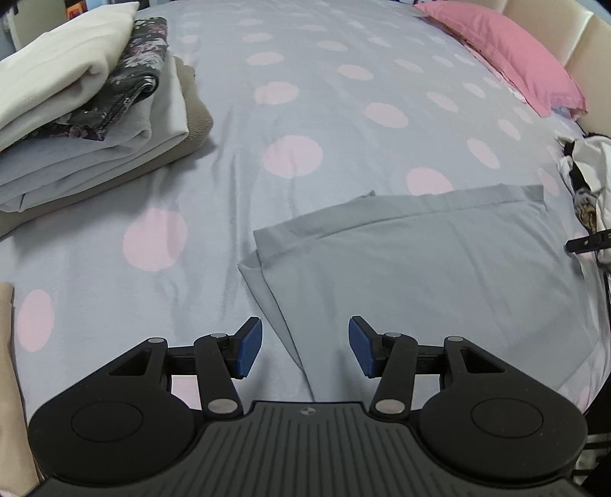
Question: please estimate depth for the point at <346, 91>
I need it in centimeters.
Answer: 42.0

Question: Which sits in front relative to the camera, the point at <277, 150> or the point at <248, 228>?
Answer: point at <248, 228>

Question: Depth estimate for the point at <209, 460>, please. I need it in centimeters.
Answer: 4.1

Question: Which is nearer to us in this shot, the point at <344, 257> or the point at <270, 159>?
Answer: point at <344, 257>

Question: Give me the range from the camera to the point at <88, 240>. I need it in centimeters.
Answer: 24.3

